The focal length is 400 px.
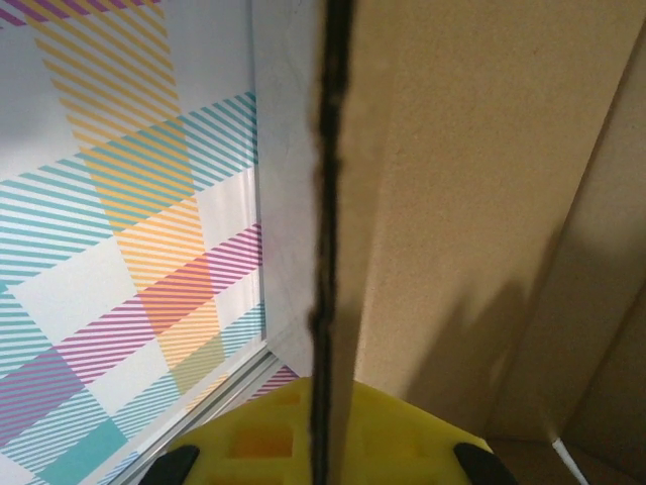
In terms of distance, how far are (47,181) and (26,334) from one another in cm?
14.7

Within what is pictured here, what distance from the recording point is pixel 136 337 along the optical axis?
1.496 feet

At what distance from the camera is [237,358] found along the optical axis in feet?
2.246

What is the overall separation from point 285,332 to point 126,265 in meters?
0.305

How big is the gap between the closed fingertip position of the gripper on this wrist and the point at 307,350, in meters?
0.529

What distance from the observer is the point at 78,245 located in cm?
33.3

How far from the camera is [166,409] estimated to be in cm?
59.5

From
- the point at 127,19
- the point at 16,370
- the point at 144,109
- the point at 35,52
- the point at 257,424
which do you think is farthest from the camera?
the point at 16,370

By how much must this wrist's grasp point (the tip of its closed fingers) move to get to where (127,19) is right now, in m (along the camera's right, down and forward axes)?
(-0.132, -0.188, 0.175)

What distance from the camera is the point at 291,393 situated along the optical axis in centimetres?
8.0

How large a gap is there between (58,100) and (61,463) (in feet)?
1.431

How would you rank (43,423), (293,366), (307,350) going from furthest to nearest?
(293,366) > (307,350) > (43,423)

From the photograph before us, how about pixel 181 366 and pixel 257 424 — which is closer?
pixel 257 424

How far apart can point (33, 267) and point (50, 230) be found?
34mm

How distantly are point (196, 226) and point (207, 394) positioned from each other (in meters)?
0.370

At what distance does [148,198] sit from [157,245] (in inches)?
2.31

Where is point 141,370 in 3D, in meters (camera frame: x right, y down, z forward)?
(-0.222, 0.159, 0.495)

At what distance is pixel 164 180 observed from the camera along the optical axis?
365 mm

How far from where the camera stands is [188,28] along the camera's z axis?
0.303m

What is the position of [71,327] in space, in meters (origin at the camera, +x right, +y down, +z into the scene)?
(-0.235, 0.080, 0.374)

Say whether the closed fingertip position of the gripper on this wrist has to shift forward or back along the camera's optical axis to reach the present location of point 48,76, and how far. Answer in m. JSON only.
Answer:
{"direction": "forward", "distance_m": 0.159}

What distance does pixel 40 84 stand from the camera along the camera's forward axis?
250mm

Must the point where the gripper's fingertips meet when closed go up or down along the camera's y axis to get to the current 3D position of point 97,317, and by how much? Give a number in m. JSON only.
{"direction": "down", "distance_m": 0.038}

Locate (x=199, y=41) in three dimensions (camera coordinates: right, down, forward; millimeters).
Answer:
(-95, -162, 316)

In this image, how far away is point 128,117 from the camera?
0.307m

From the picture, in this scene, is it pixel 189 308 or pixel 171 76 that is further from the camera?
pixel 189 308

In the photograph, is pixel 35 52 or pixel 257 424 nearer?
pixel 257 424
